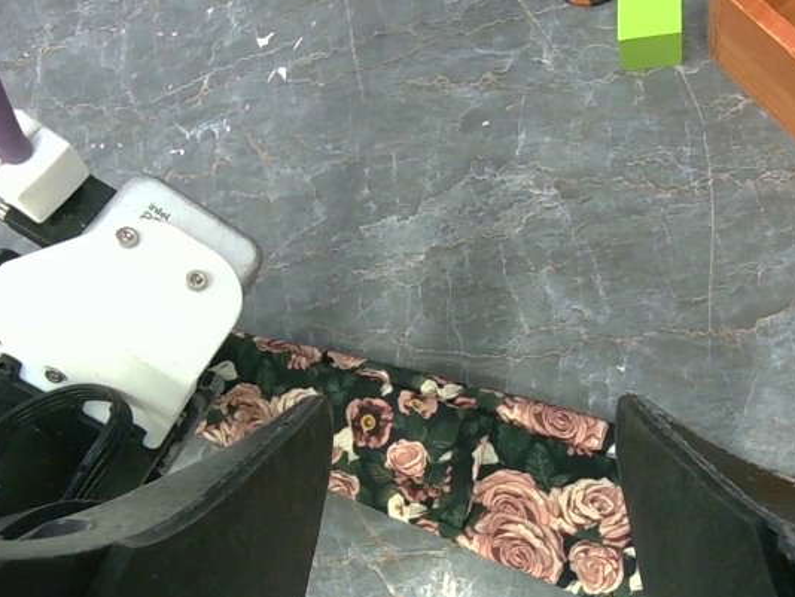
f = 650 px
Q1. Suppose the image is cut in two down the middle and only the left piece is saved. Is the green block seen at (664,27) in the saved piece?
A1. no

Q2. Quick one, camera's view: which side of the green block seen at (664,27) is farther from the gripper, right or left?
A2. right

